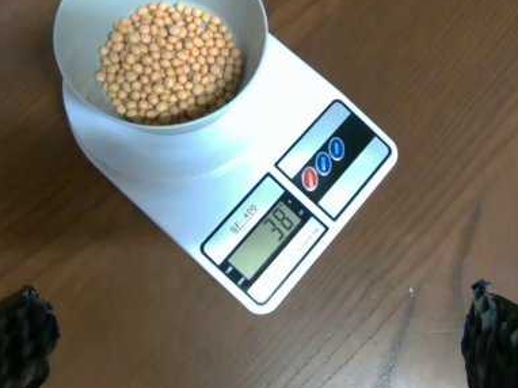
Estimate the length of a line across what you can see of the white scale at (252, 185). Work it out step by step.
Real span ≈ 15.0 cm
Edge pixels: (149, 218), (297, 59)
Span in the image = √((297 − 149)² + (218 − 59)²) = 217 px
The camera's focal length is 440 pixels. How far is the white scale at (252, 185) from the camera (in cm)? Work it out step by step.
Depth = focal length × real span / span in the image = 440 × 15.0 / 217 = 30.4 cm
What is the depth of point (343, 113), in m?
0.31
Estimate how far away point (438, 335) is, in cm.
29.4
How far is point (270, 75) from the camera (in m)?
0.30
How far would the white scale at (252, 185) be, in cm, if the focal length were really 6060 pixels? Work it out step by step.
Depth = focal length × real span / span in the image = 6060 × 15.0 / 217 = 418.9 cm
